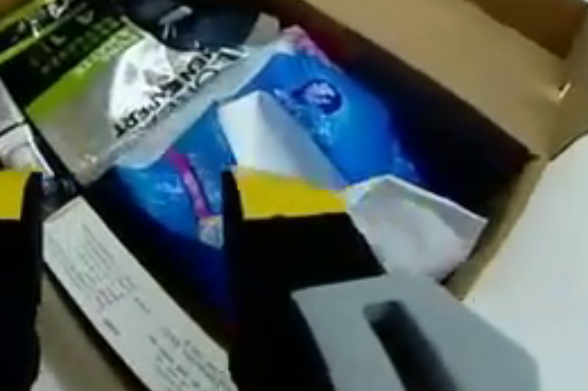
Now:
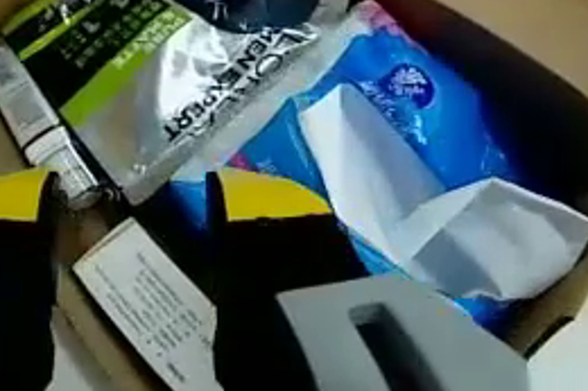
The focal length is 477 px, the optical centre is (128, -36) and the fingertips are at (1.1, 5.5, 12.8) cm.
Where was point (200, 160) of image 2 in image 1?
[142, 151]
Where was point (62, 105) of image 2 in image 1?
[27, 105]
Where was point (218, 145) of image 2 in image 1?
[156, 140]
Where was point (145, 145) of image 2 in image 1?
[96, 140]
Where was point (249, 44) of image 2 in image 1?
[192, 60]
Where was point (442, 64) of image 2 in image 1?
[355, 83]
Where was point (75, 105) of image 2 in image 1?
[38, 105]
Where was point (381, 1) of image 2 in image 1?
[306, 28]
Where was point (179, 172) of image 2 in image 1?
[122, 160]
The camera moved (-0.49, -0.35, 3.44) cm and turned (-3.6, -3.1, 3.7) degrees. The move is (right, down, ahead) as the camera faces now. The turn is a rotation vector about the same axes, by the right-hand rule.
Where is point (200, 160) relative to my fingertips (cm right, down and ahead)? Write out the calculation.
Match in image 1: (142, 151)
Lens distortion: significant, but it mostly cancels in the depth
Corrected for the turn = (142, 151) rotated by (3.6, 3.1, -3.7) degrees = (178, 116)
Disparity in y = 116 − 160 = -44 px
Pixels from centre = 116 − (-36) = 152 px
Depth = (focal length × move down − pixels from centre × move ahead) / disparity = (477 × (-0.35) − 152 × 3.44) / (-44) = (-166.95 − 522.88) / (-44) = -689.83 / (-44) = 15.7 cm
Right of the camera ≈ 2.5 cm
Down from the camera ≈ 6.9 cm
From the fingertips = (right, down, depth) − fingertips = (2.5, 6.9, 15.7) − (1.1, 5.5, 12.8) = (1.4, 1.4, 2.9) cm
Between the fingers? no
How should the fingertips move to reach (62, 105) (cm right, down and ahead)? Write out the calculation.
Match in image 1: (27, 105)
Lens distortion: too large to triangulate
Depth by eye ≈ 22.0 cm
Right of the camera ≈ -3.2 cm
Down from the camera ≈ 6.8 cm
From the fingertips = (right, down, depth) − fingertips = (-3.2, 6.8, 22.0) − (1.1, 5.5, 12.8) = (-4.3, 1.3, 9.2) cm
Between the fingers? no
